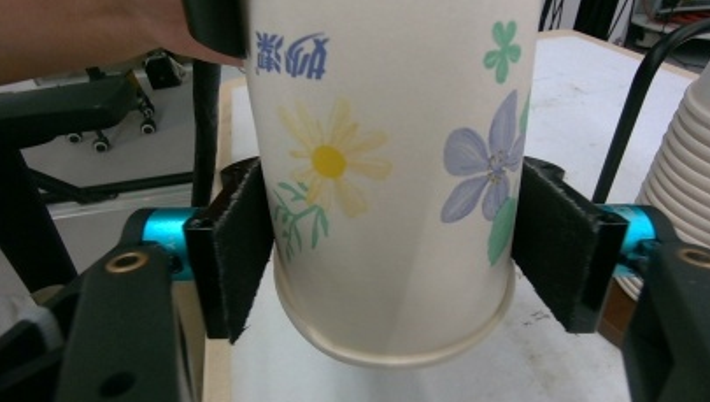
Tell me how far into the scene the surface at (682, 369) sits, measured from the camera.
Answer:
5.3 cm
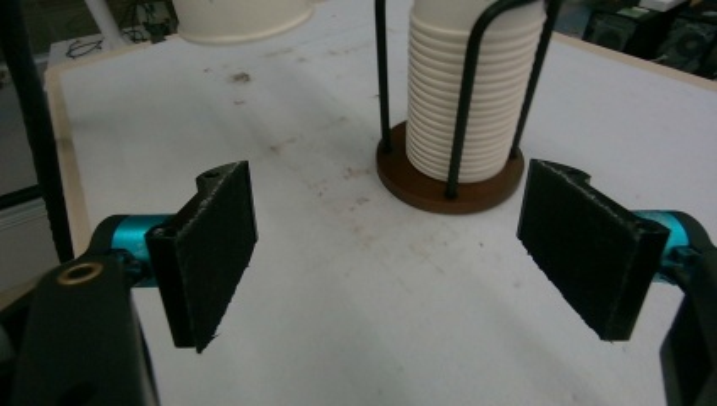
Tell me how far into the scene the surface at (151, 65) sits, measured from the camera.
Answer:
44.3 cm
